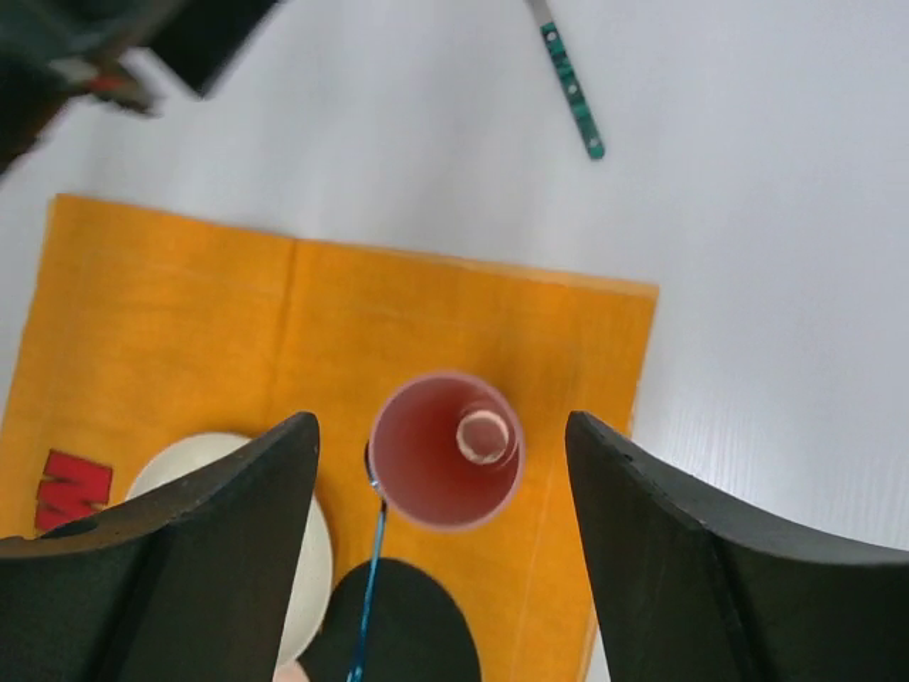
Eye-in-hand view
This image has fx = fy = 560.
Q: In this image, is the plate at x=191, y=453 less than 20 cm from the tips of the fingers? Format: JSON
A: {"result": false}
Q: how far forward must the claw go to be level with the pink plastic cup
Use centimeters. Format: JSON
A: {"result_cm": 12.8}
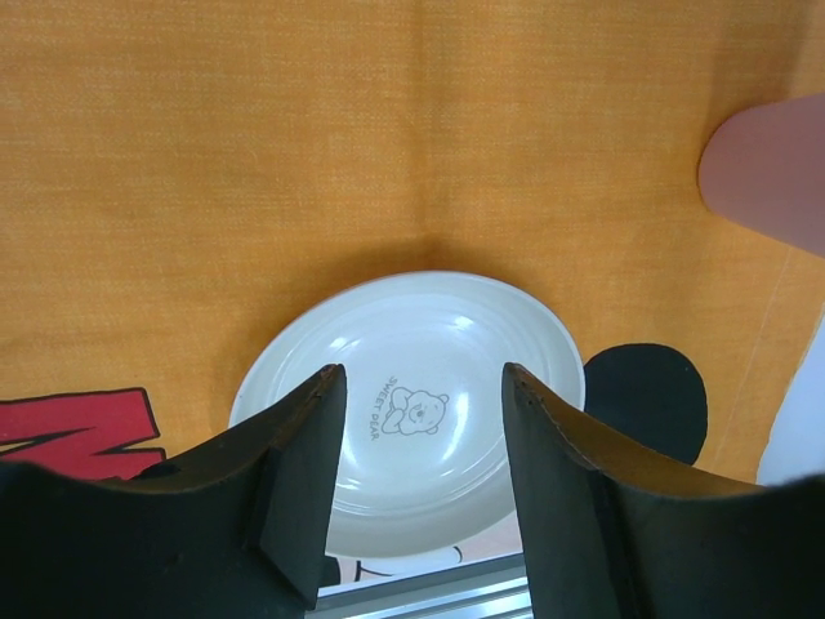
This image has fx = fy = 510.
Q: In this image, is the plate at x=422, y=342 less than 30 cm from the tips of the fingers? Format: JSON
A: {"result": true}
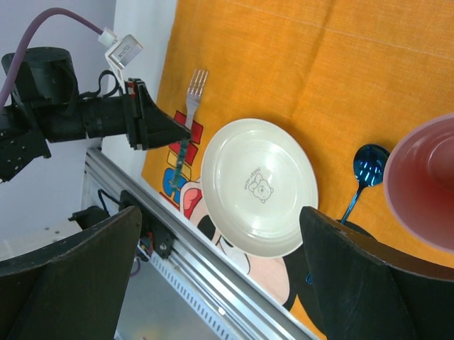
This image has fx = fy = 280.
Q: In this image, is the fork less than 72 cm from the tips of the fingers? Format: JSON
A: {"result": true}
